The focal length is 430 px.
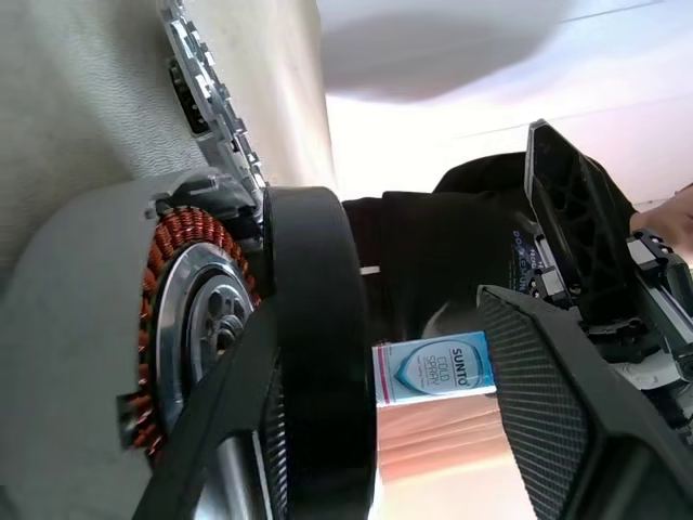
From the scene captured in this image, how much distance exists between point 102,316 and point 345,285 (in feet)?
0.142

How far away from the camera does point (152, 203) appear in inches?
3.01

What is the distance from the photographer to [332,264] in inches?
3.44

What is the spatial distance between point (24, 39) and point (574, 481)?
4.99 inches

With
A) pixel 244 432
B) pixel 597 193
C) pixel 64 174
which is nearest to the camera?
pixel 244 432

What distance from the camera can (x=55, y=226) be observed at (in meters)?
0.077

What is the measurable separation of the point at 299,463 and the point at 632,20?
92.3cm

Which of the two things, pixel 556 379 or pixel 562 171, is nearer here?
pixel 556 379

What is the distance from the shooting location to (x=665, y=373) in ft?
0.534

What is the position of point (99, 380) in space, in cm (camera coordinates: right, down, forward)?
(-3.6, 1.7, 6.3)

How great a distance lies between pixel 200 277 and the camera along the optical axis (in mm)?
93

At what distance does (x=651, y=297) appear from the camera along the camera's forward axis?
15.6 cm

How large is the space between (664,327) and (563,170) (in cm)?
6.9

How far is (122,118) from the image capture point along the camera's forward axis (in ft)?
0.367

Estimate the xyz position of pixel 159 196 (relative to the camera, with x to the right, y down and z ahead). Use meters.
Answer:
(-0.034, -0.013, 0.079)

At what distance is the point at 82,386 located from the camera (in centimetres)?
6.3

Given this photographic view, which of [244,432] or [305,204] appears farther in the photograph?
[305,204]
